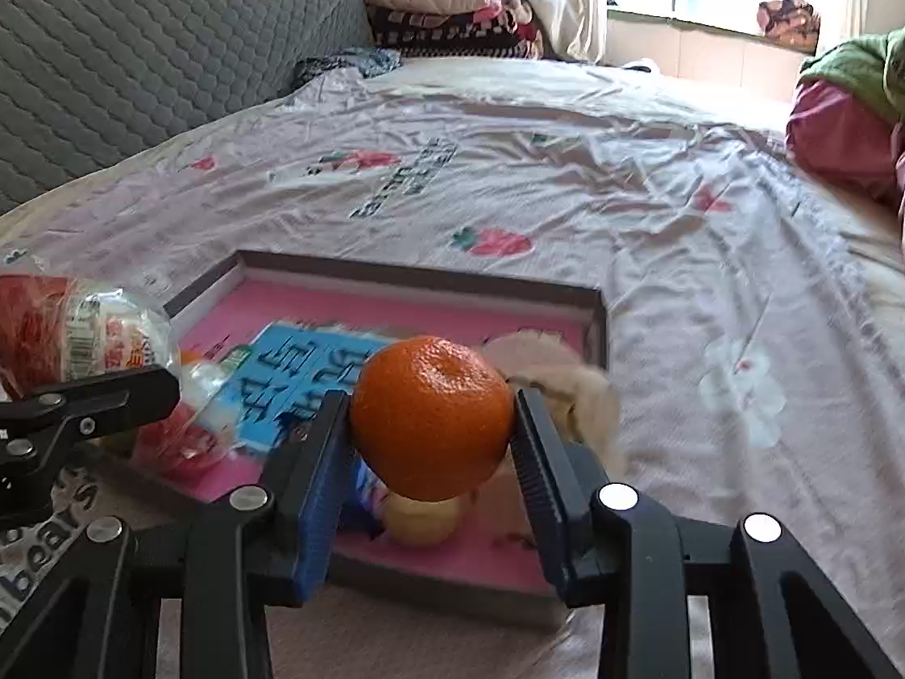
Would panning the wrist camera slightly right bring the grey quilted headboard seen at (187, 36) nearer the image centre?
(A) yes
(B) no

B

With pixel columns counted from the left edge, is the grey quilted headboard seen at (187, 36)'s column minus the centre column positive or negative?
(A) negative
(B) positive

A

